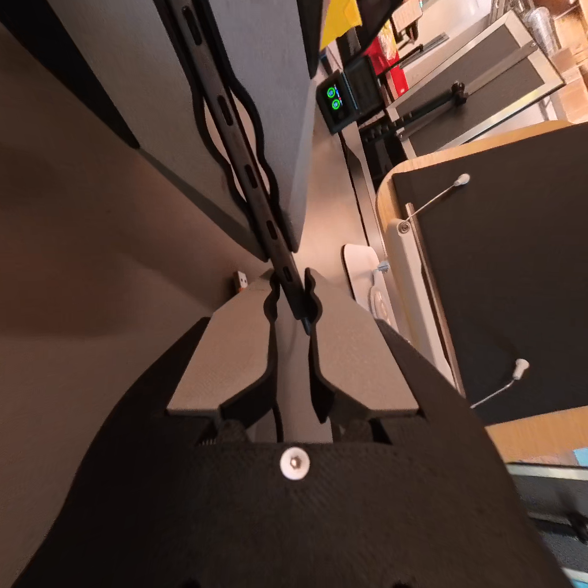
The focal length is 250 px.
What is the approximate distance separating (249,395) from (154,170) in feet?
0.48

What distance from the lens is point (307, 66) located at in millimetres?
79

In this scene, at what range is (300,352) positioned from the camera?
218 mm

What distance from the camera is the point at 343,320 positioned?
94 millimetres

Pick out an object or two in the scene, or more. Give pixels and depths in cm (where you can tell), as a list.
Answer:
- white bar (402,254): 25.6 cm
- thin black cable (280,423)
- wooden table (383,190): 27.7 cm
- lit screen (337,101): 40.8 cm
- small adapter (240,281)

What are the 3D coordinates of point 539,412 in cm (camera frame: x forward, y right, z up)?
(25.7, 25.6, -12.3)

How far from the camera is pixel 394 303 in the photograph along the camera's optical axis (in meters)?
0.52

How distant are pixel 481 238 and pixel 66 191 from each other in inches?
13.38

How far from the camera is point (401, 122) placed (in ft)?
2.20

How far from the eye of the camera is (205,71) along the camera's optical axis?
7.7 centimetres

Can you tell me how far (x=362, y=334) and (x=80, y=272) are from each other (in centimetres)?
12.0

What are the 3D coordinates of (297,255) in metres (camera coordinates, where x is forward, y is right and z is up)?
(0.254, 0.003, 0.039)

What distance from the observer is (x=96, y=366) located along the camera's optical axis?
0.10 metres

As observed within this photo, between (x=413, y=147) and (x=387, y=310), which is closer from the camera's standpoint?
(x=387, y=310)

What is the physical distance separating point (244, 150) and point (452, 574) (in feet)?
0.38

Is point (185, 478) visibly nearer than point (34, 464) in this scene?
Yes

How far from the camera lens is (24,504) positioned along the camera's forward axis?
0.264 ft

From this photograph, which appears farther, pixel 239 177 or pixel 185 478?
pixel 239 177
